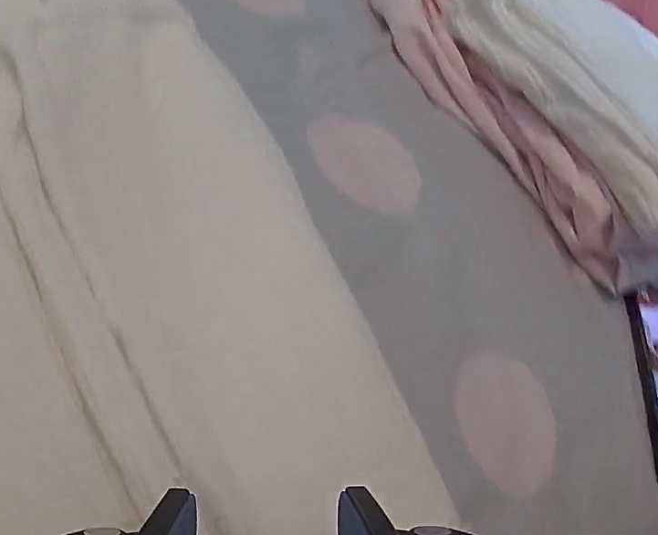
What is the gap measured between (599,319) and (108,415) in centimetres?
32.7

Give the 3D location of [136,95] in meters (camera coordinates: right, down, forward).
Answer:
(-0.074, -0.069, 0.255)

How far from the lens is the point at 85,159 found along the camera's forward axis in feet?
0.739

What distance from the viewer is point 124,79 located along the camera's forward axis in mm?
254

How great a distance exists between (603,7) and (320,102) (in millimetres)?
295

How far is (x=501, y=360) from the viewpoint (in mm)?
328

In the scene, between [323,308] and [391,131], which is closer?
[323,308]

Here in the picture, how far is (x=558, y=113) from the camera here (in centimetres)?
41.3

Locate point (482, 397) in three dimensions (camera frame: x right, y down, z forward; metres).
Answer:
(0.071, 0.059, 0.305)

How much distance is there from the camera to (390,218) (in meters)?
0.342

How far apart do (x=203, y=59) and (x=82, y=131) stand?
0.077 metres

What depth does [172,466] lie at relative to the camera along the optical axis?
180 mm

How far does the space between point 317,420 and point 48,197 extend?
0.371ft

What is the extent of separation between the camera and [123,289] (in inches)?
8.13

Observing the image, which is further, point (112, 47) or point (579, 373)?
point (579, 373)

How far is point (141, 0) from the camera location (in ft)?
0.933

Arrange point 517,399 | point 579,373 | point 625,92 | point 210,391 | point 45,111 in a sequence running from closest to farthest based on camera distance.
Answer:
point 210,391, point 45,111, point 517,399, point 579,373, point 625,92

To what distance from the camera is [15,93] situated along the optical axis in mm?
220

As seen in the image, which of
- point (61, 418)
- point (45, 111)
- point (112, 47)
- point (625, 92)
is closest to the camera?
point (61, 418)

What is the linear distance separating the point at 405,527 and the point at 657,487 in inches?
9.30

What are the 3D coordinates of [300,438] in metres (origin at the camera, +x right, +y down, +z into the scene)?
(-0.008, 0.051, 0.199)

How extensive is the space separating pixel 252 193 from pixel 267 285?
0.042 metres

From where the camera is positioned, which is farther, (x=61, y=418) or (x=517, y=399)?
(x=517, y=399)
